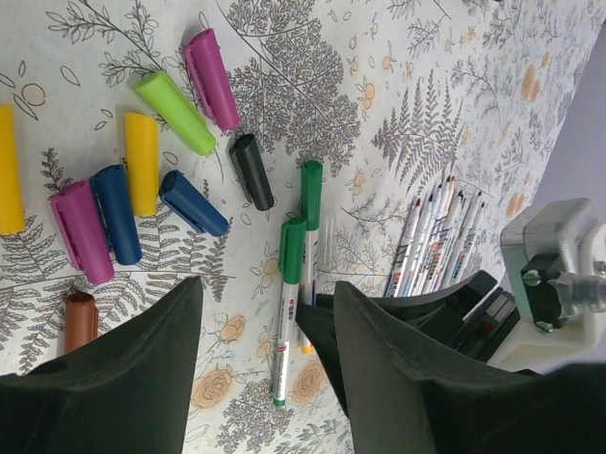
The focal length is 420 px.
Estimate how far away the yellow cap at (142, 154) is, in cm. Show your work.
Real size ~ 4.1 cm
Edges: (141, 115), (144, 216)
Apparent size = sqrt((144 - 141)**2 + (216 - 115)**2) = 101 px
Distance = focal length * real size / apparent size = 420 * 4.1 / 101 = 17.0 cm
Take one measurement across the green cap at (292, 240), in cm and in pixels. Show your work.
Real size ~ 4.2 cm
Edges: (289, 282), (294, 218)
Apparent size = sqrt((294 - 289)**2 + (282 - 218)**2) = 64 px
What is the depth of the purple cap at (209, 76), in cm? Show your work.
Real size ~ 4.0 cm
Edges: (196, 36), (227, 129)
Apparent size = sqrt((227 - 196)**2 + (129 - 36)**2) = 98 px
Distance = focal length * real size / apparent size = 420 * 4.0 / 98 = 17.1 cm
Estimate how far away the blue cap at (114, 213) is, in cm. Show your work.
Real size ~ 4.0 cm
Edges: (106, 168), (124, 264)
Apparent size = sqrt((124 - 106)**2 + (264 - 168)**2) = 98 px
Distance = focal length * real size / apparent size = 420 * 4.0 / 98 = 17.1 cm
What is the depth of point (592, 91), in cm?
69.2
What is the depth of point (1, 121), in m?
0.13
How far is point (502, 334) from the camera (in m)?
0.19
